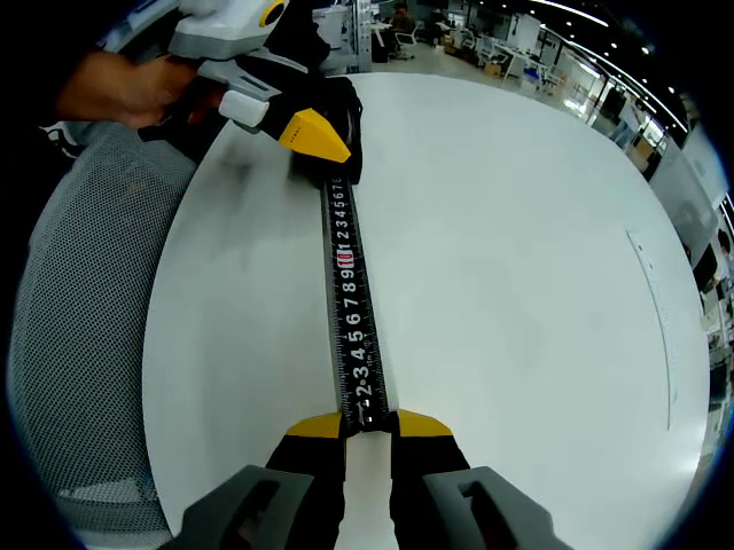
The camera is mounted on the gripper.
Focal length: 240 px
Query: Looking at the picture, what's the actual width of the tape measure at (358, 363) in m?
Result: 0.022 metres
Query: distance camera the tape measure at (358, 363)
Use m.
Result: 0.115 metres
